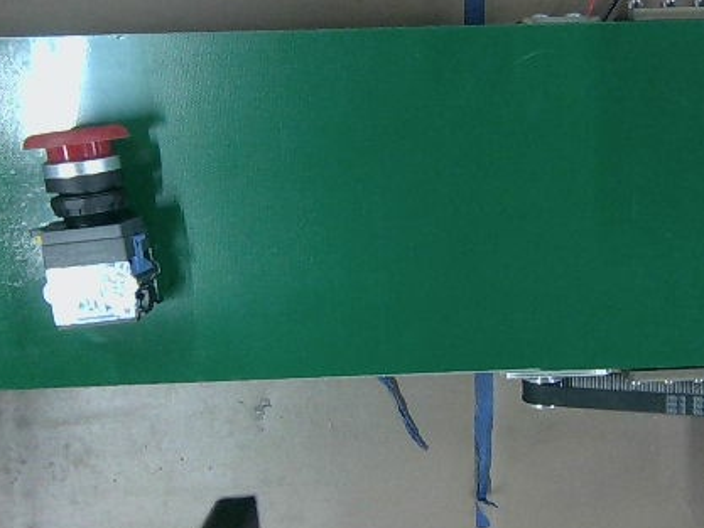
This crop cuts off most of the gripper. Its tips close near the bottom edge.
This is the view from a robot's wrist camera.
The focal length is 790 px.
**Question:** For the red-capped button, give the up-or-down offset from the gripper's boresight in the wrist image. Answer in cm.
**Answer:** up: 7.4 cm

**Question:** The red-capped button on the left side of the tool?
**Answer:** yep

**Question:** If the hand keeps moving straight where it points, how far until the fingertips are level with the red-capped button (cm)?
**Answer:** about 16.5 cm

